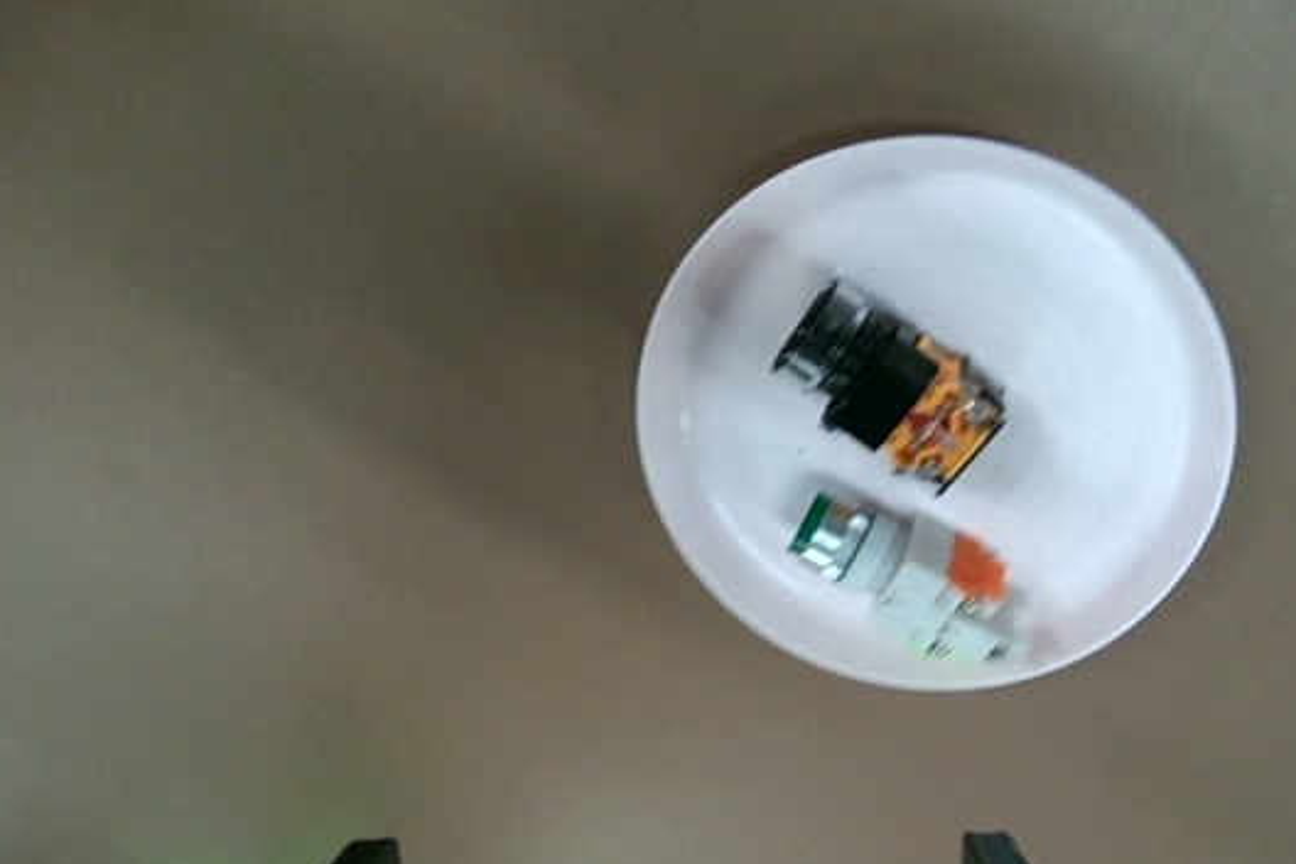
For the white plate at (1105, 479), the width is 18.5 centimetres.
